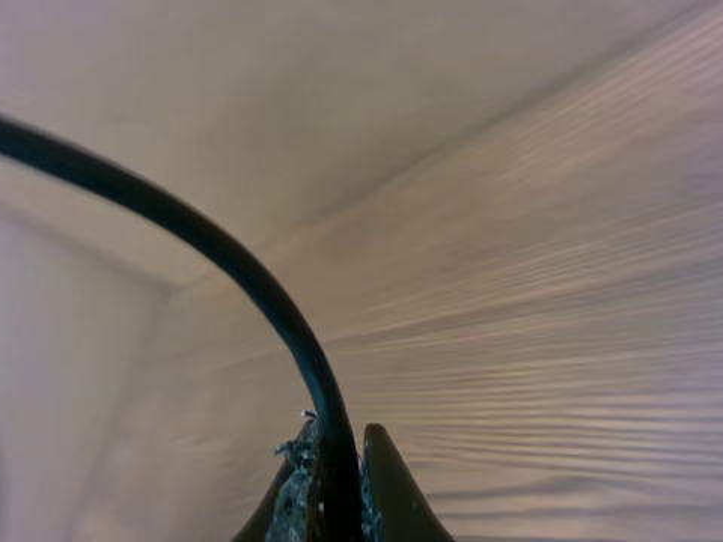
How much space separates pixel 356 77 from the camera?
37.5 cm

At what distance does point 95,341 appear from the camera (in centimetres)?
86.2

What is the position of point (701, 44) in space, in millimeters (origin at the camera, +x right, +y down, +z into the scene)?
(184, -123, 262)

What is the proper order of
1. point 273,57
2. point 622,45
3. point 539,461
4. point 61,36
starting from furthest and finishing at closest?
point 61,36 → point 273,57 → point 622,45 → point 539,461

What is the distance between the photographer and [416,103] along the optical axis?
38.5 centimetres

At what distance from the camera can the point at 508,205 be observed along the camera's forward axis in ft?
1.073

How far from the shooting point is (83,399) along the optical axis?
32.70 inches

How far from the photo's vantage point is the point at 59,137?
54.6 cm

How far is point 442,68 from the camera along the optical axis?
13.86 inches

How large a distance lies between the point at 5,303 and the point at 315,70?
2.353 ft

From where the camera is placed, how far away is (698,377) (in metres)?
0.199

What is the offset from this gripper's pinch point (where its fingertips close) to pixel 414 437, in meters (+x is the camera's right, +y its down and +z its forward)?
(0.034, 0.069, 0.211)

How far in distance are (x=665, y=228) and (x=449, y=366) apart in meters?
0.142

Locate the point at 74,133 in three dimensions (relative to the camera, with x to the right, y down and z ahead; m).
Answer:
(-0.316, -0.152, 0.531)

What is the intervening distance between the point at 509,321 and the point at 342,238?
9.48 inches

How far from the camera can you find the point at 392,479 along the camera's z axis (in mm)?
70

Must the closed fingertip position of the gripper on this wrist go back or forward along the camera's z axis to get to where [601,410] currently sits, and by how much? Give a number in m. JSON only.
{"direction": "forward", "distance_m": 0.128}

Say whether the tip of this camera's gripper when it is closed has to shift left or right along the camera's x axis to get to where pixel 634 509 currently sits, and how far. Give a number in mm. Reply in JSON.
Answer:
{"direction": "right", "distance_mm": 111}

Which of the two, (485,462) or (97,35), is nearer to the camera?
(485,462)

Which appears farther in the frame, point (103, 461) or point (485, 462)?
point (103, 461)

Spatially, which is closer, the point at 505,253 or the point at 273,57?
the point at 505,253

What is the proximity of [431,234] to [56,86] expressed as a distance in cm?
39.2

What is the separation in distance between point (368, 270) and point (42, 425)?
2.230 ft

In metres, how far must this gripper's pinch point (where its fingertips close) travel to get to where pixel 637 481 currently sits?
0.164

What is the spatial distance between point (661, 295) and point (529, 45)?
189 mm

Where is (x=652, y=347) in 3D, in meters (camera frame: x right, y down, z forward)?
(0.130, 0.034, 0.218)

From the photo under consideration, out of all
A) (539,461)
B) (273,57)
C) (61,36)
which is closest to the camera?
(539,461)
